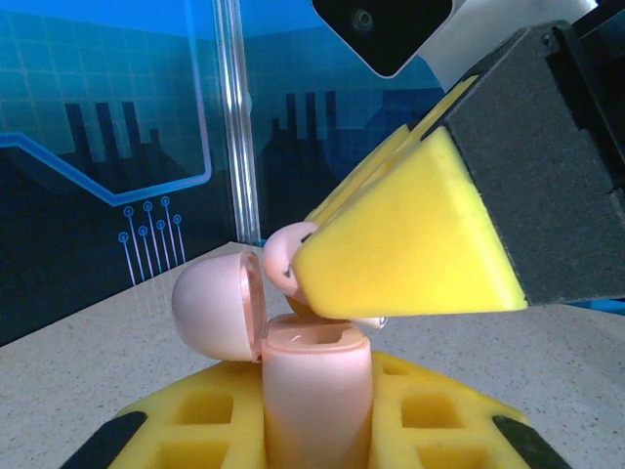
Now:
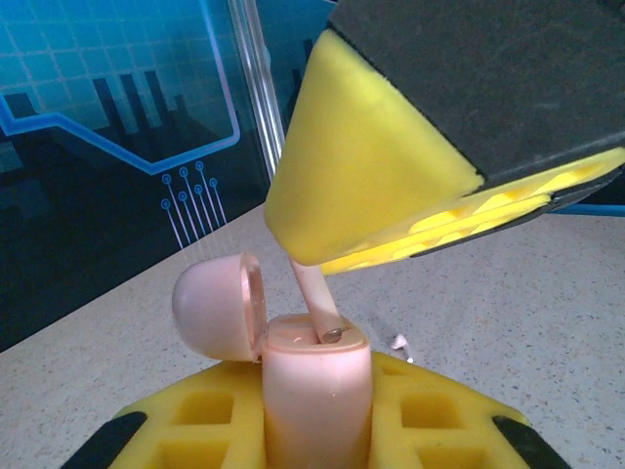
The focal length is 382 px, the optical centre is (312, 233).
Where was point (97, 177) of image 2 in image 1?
[53, 203]
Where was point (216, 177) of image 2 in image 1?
[181, 214]
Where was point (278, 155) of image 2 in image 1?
[248, 197]
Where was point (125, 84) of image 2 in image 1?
[99, 112]
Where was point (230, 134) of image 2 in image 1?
[202, 172]
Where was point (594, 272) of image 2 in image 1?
[539, 361]
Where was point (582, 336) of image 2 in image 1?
hidden
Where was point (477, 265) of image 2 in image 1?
[432, 341]
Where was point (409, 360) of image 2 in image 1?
hidden
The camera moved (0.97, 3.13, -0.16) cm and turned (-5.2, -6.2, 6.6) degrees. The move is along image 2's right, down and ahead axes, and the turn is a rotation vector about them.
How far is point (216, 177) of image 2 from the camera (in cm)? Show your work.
Same point in image 1: (181, 214)
Lens distortion: small
Without the rotation = (181, 214) rotated by (5.2, 6.2, -6.6) degrees = (222, 193)
Shift in y = 193 - 177 = 16 px
Pixels from centre = 193 - 233 = -40 px
Depth = (focal length × move down - pixels from centre × move ahead) / shift = (382 × 3.13 - (-40) × (-0.16)) / 16 = (1195.66 - 6.4) / 16 = 1189.26 / 16 = 74.3 cm
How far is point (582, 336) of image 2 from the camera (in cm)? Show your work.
Same point in image 1: hidden, so can't triangulate
Depth by eye ≈ 31.7 cm
